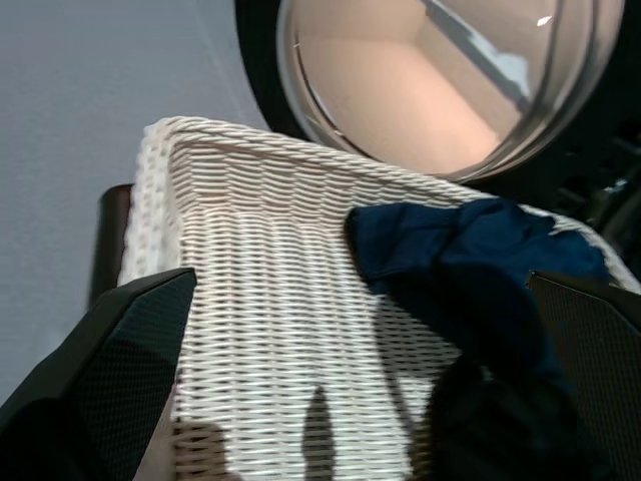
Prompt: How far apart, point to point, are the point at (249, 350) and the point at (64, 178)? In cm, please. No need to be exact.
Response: Straight line: 56 cm.

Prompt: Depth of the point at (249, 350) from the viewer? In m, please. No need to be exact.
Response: The depth is 0.24 m.

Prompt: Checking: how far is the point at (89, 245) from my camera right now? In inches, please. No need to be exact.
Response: Depth: 23 in.

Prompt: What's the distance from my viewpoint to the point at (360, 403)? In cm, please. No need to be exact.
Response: Around 25 cm.

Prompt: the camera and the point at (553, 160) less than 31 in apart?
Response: yes

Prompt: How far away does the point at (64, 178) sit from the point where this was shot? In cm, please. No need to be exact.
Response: Looks like 63 cm.

